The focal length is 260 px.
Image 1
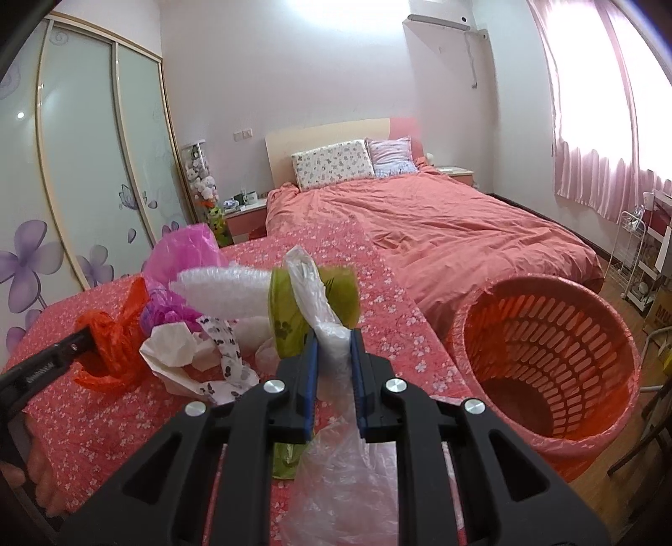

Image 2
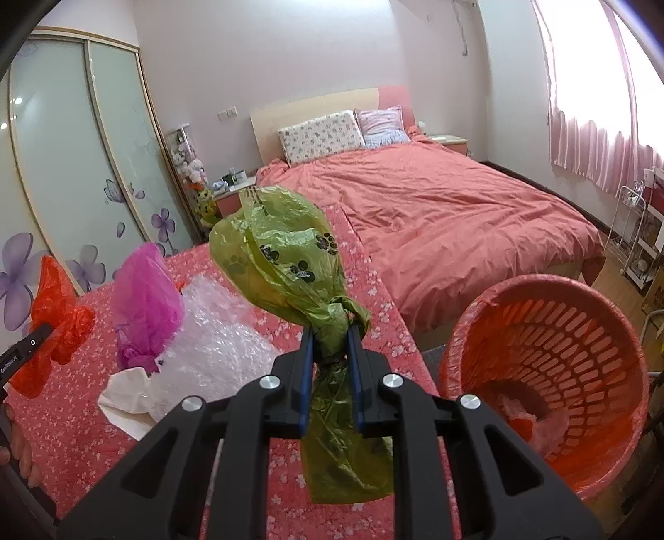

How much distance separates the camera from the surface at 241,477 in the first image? Close to 4.1 centimetres.
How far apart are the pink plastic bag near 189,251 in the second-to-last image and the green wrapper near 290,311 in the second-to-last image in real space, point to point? That's roughly 20.6 centimetres.
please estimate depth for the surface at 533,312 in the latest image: It's 26.5 centimetres away.
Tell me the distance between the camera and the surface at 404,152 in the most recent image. I'd estimate 170.1 centimetres.
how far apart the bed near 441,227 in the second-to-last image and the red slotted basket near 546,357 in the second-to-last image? Around 88.0 centimetres.
